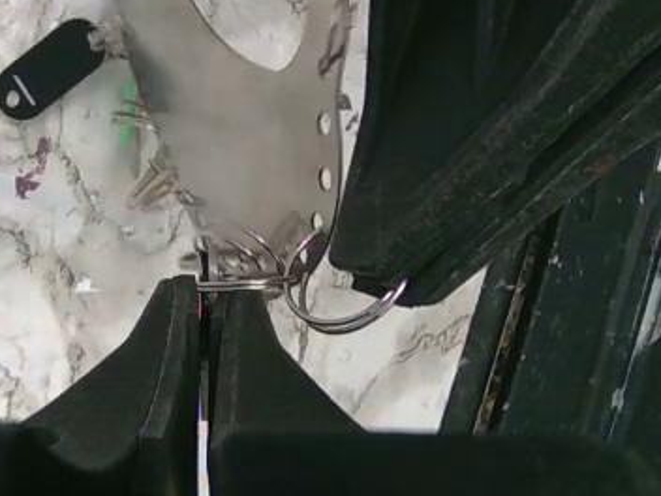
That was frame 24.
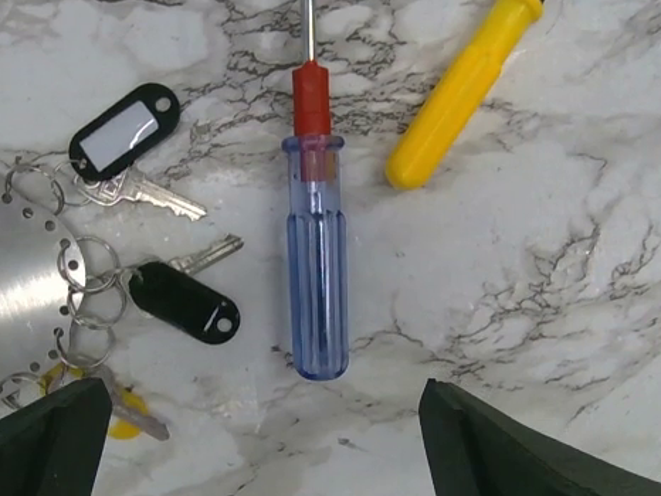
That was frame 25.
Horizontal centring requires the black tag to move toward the right.
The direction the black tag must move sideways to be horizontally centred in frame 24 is right.
